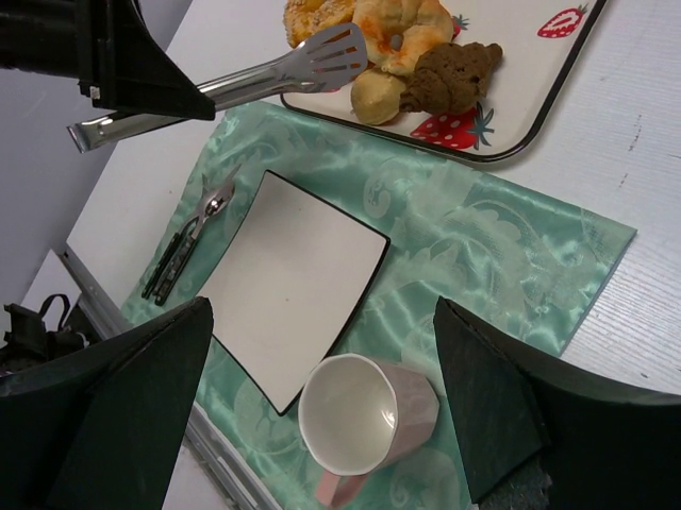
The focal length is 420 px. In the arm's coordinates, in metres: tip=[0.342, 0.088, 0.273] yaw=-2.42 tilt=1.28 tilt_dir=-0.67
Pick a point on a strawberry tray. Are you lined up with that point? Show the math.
Strawberry tray: pixel (543, 34)
Spot straight below the gripper: (485, 368)
Error right in the picture ≈ 0.093 m
Error up in the picture ≈ 0.313 m
Picture right, in the arm's axes = (cos(yaw), sin(yaw)) = (cos(-2.42), sin(-2.42)) = (-0.751, -0.661)
Picture up, in the arm's axes = (-sin(yaw), cos(yaw)) = (0.661, -0.751)
Move = error right × picture right + error up × picture up = 0.093 × (-0.751, -0.661) + 0.313 × (0.661, -0.751) = (0.137, -0.297) m
Goal = tip + move = (0.342, 0.088) + (0.137, -0.297) = (0.479, -0.209) m
Length of the move = √(0.137² + (-0.297)²) = 0.327 m
Lined up (within 0.02 m)? 0.327 ≥ 0.02, so no
